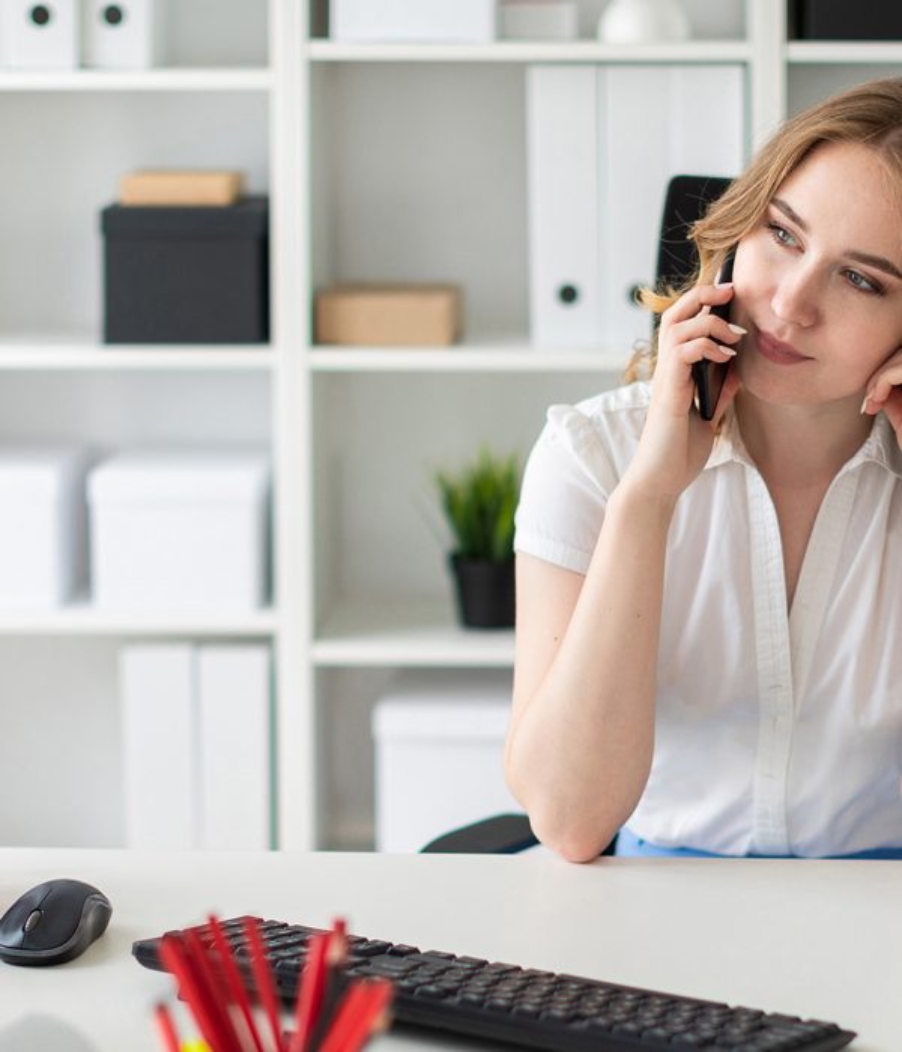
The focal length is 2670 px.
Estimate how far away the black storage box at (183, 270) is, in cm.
408.9
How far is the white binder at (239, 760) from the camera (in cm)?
430.7
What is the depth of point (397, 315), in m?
4.163
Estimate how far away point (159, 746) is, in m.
4.326
